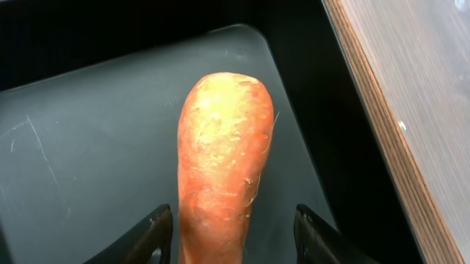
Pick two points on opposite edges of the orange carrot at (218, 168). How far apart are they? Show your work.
Real size ≈ 3.3 cm
Edges: (178, 168), (263, 168)
Size in the image = 263 − 178 = 85 px
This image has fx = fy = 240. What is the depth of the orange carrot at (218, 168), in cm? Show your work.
Depth = focal length × real size / size in the image = 240 × 3.3 / 85 = 9.3 cm
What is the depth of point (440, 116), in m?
0.14
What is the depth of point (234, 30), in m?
0.13
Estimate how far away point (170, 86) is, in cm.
12.4
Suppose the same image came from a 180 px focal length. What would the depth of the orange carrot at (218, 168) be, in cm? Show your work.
Depth = focal length × real size / size in the image = 180 × 3.3 / 85 = 7.0 cm
